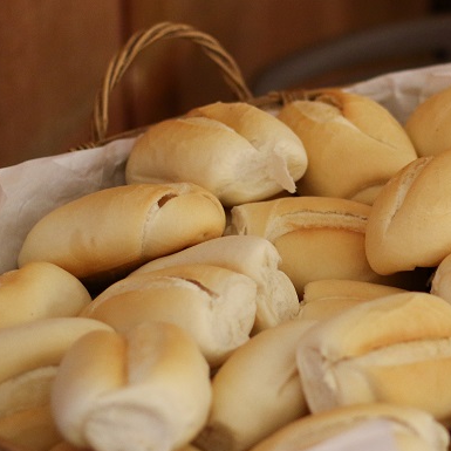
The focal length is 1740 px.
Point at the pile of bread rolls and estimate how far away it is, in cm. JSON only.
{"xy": [366, 292], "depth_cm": 105.2}
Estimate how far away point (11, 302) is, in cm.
101.3
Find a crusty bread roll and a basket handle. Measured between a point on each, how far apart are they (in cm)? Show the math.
Crusty bread roll: pixel (336, 422), depth ~ 91.2 cm
Basket handle: pixel (147, 42), depth ~ 116.3 cm
Gap in the image plane ~ 26.5 cm
Depth gap = 116.3 - 91.2 = 25.1 cm
Total distance = sqrt(gap in the image plane**2 + depth gap**2) = sqrt(26.5**2 + 25.1**2) = 36.5 cm
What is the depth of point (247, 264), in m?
1.028
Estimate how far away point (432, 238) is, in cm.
104.2
